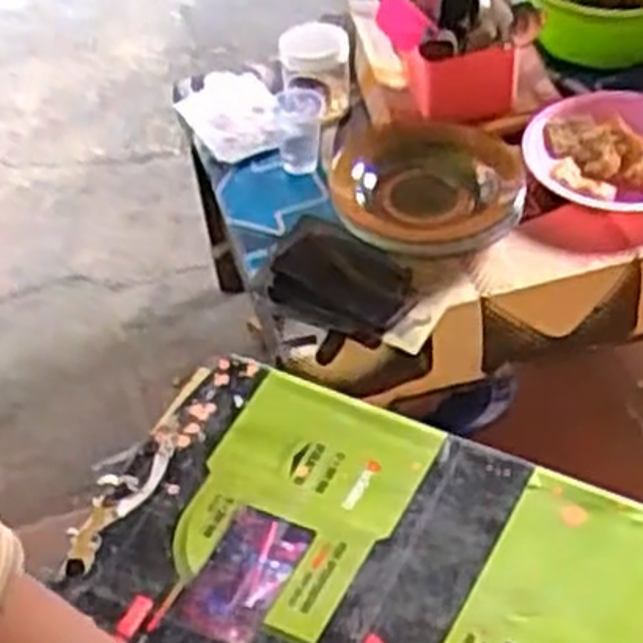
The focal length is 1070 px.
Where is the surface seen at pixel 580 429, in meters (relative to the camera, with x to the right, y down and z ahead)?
(0.393, 0.166, 1.633)

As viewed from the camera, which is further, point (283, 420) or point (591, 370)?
point (591, 370)

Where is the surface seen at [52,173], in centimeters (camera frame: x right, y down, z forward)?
(-52.5, -28.4, 213.6)

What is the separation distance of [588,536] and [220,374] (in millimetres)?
400

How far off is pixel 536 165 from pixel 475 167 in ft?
0.301

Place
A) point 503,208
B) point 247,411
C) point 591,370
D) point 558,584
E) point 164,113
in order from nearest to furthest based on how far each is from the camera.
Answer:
point 558,584 → point 247,411 → point 503,208 → point 591,370 → point 164,113

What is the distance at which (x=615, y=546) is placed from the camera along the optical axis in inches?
36.66

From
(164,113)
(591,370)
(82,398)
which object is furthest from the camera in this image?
(164,113)

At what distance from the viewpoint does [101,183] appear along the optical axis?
83.11 inches

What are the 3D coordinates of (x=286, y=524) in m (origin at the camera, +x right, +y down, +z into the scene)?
(-0.032, 0.188, 0.981)

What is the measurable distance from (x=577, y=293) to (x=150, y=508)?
57.4 cm

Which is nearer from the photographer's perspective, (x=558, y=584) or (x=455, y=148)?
(x=558, y=584)

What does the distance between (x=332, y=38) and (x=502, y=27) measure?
0.216m

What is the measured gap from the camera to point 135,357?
1.754m

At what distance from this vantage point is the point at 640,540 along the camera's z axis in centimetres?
93.1

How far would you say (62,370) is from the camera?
181.2 centimetres

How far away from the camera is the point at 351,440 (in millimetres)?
1038

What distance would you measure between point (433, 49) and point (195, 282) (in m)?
0.660

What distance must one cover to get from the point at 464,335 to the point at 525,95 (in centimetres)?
41.8

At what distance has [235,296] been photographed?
1812mm

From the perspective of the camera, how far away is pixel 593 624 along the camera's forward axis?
0.872 m

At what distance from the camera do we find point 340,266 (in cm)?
129.7

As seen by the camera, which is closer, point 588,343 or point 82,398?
point 588,343
